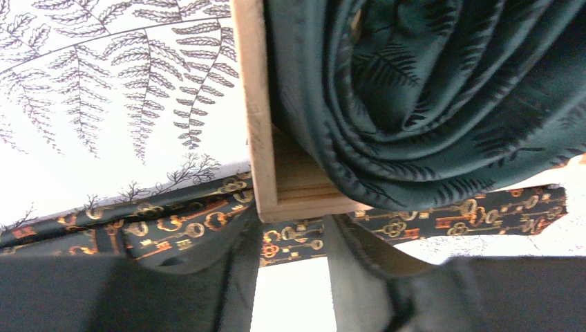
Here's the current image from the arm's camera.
the point at (x=422, y=186) distance from lens (centimeters): 8.3
the point at (x=422, y=186) distance from the point at (x=484, y=57) (centimeters): 4.0
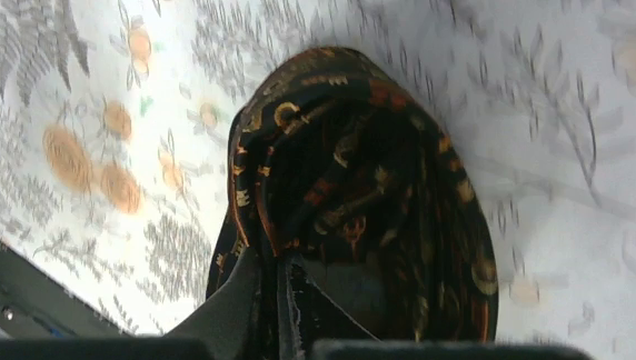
the point at (x=479, y=197) distance from lens (centimeters): 15.6
the point at (x=479, y=197) distance from the point at (x=455, y=143) (centimeters): 1.9
